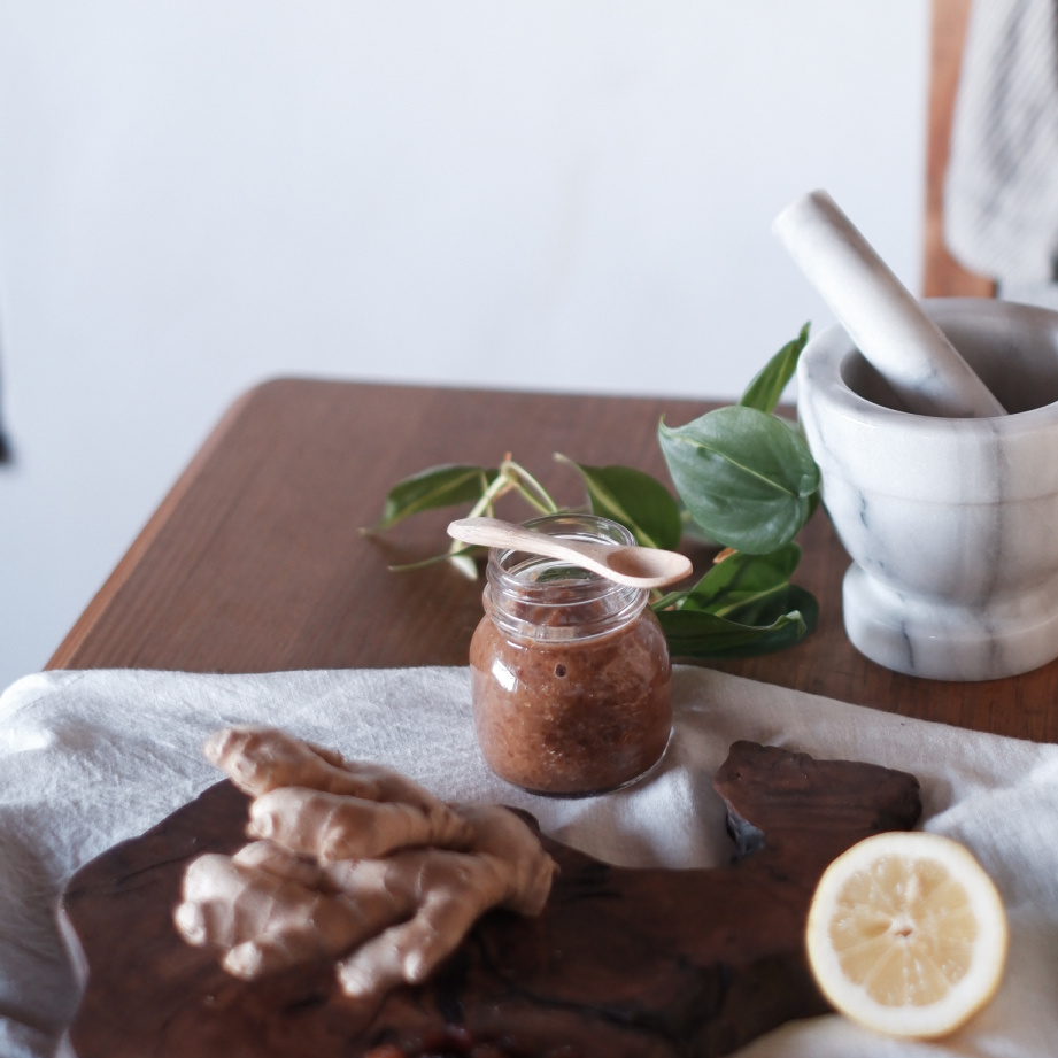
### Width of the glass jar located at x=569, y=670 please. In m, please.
0.067 metres

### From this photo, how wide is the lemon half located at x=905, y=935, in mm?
61 millimetres

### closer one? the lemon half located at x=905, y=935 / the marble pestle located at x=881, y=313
The lemon half

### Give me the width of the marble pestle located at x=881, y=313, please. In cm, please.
2.8 centimetres

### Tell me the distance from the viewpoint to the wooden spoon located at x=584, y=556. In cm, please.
84.7 centimetres

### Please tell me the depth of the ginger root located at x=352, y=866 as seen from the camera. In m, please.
0.767 metres

